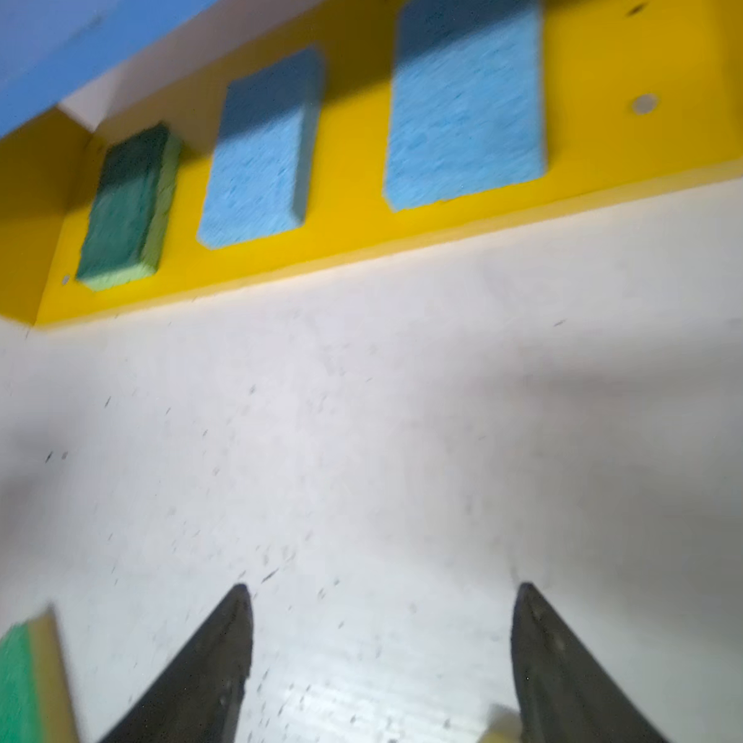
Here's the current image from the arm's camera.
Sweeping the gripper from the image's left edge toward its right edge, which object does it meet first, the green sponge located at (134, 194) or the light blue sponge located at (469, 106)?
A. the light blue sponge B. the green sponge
B
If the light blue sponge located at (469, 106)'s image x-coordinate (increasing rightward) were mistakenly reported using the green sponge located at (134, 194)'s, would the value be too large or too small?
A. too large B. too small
B
